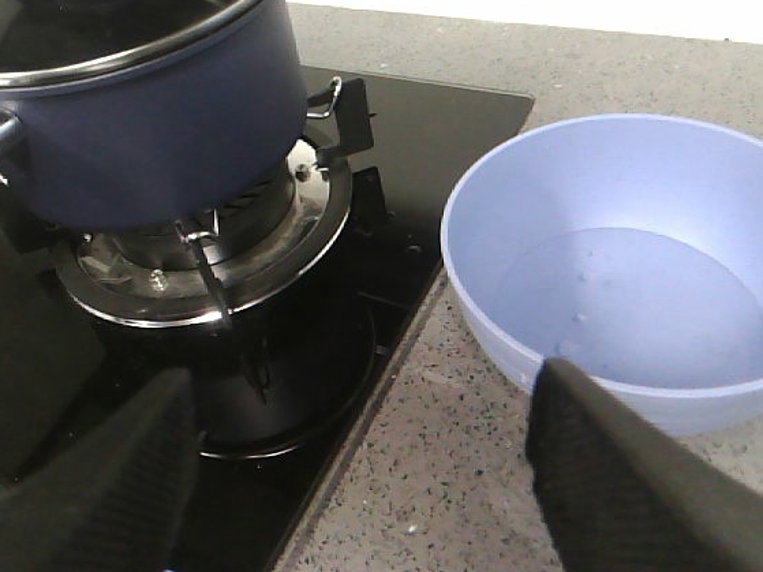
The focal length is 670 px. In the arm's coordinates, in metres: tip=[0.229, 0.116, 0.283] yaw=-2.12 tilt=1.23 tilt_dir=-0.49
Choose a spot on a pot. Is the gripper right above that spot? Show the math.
Pot: pixel (124, 77)
Spot straight below the gripper: below the picture
Error right in the picture: about -0.089 m
Error up in the picture: about 0.161 m
Picture right, in the arm's axes = (cos(yaw), sin(yaw)) = (cos(-2.12), sin(-2.12)) = (-0.522, -0.853)
Picture up, in the arm's axes = (-sin(yaw), cos(yaw)) = (0.853, -0.522)
Move = error right * picture right + error up * picture up = -0.089 * (-0.522, -0.853) + 0.161 * (0.853, -0.522) = (0.184, -0.008) m
Goal = tip + move = (0.229, 0.116) + (0.184, -0.008) = (0.413, 0.108) m
Distance to move = sqrt(0.184^2 + (-0.008)^2) = 0.184 m
Lined up (within 0.02 m)? 0.184 >= 0.02, so no
